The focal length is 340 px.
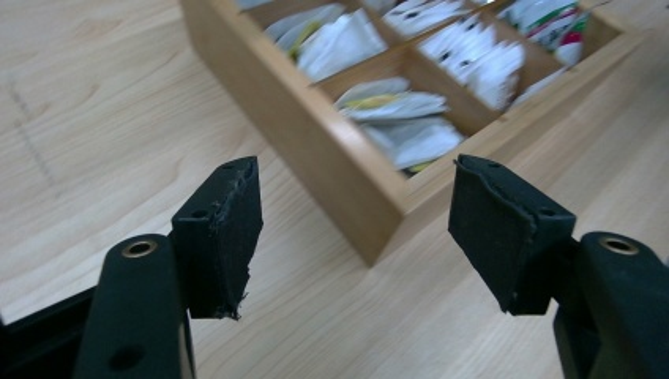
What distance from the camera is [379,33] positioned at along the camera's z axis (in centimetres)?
20.8

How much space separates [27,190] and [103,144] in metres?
0.048

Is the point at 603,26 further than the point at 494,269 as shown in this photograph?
Yes

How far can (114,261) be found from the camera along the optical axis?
2.64 inches

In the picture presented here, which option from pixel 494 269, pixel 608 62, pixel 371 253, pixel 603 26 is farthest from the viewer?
pixel 603 26

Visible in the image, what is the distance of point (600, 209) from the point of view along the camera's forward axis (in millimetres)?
245

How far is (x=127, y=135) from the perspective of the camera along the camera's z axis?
0.230 metres

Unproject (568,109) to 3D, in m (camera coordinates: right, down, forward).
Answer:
(0.180, -0.062, 0.262)

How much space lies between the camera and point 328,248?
8.08 inches

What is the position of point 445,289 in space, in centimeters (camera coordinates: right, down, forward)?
(6.6, 5.9, 20.3)

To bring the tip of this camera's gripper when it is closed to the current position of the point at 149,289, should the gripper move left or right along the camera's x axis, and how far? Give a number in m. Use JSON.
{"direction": "left", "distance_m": 0.042}

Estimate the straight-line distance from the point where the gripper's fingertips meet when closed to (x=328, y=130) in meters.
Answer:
0.059

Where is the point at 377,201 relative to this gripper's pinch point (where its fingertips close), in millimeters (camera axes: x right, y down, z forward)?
(10, 3, 43)

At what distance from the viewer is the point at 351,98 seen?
195 millimetres

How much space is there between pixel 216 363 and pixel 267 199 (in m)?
0.094

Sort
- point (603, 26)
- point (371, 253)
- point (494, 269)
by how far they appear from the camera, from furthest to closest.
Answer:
point (603, 26) > point (371, 253) > point (494, 269)

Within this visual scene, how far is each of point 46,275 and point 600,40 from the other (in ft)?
1.236

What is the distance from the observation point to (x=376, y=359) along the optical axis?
0.180 m

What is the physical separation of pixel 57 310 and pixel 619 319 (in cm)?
9.5

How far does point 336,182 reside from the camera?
0.180 m

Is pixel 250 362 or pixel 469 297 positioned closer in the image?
pixel 250 362

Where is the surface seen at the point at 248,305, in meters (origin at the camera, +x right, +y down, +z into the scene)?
(-0.047, 0.063, 0.185)

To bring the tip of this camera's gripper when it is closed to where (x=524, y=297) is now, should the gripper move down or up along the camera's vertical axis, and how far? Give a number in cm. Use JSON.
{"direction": "down", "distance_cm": 2.2}

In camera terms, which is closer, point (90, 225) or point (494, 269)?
point (494, 269)

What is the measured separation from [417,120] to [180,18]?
0.239m

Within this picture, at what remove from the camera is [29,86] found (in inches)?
9.55
